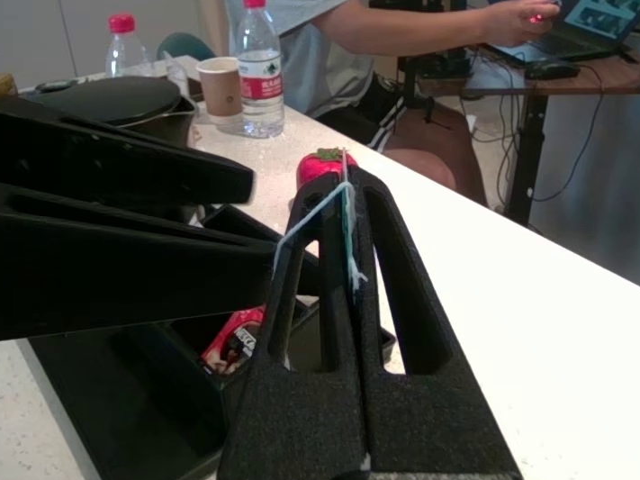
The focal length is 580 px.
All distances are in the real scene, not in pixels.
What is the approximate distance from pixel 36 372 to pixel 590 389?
1.485 ft

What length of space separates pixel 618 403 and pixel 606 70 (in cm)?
102.1

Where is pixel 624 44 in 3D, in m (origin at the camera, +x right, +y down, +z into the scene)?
(0.714, -0.461, 1.368)

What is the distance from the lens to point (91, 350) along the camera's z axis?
1.674ft

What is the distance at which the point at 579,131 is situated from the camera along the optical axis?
1.757 m

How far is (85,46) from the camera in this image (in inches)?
80.82

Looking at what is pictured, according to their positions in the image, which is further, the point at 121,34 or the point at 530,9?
the point at 530,9

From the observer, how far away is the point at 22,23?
1.909 metres

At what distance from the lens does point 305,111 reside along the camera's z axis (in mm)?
1353

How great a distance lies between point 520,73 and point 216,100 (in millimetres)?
705

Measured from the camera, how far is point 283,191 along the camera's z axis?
0.751 m

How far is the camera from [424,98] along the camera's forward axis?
4.608 ft

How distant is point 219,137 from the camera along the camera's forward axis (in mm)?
913

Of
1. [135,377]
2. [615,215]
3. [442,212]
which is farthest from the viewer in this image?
[615,215]

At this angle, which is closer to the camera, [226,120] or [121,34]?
[121,34]

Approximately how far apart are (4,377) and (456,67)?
1.101m

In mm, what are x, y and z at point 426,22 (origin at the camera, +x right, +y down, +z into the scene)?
(207, -427, 1125)

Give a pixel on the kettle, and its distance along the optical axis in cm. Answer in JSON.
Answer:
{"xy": [112, 101], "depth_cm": 50.7}
